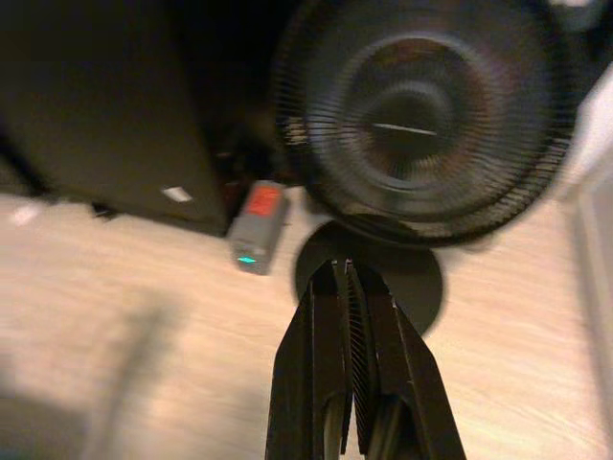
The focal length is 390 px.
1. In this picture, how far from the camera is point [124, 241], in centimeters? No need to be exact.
~89 centimeters.
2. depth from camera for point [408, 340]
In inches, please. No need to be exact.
~3 inches.
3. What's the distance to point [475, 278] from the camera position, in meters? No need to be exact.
~0.83 meters.
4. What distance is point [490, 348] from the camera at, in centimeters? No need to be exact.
~74 centimeters.
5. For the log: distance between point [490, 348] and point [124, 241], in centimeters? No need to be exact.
~81 centimeters.
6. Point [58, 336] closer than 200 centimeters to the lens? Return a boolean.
True
